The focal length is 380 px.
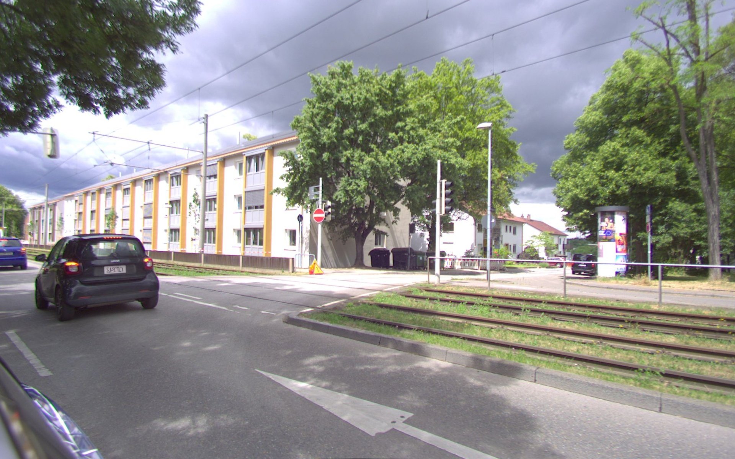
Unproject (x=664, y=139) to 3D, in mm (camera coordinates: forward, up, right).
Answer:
(21838, 4940, 17329)

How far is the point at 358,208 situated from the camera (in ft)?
76.2

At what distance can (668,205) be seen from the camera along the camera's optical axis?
20946mm

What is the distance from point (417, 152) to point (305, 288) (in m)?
12.1

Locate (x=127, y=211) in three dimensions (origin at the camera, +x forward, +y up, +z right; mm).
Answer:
(45283, 1935, -27810)

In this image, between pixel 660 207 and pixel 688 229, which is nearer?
pixel 688 229

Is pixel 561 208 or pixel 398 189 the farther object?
pixel 561 208

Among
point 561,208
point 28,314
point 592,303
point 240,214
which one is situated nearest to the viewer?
point 28,314

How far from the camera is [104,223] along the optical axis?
166 feet

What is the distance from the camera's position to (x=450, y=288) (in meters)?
11.9

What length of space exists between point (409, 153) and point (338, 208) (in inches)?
192

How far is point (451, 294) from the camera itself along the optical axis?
11000 millimetres

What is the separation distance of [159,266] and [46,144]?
13.4 metres

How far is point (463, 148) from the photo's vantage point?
3094cm

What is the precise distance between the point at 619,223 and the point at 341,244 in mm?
16566

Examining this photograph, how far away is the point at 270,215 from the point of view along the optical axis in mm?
26866

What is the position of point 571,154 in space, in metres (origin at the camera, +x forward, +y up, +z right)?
(25.62, 4.83, 14.05)

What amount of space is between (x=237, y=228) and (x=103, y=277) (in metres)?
23.7

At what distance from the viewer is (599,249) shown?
854 inches

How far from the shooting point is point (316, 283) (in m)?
12.8

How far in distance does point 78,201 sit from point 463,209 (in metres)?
58.6

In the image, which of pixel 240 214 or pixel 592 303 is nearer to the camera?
pixel 592 303

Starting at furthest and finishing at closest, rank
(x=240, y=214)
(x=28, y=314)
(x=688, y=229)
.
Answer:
(x=240, y=214)
(x=688, y=229)
(x=28, y=314)
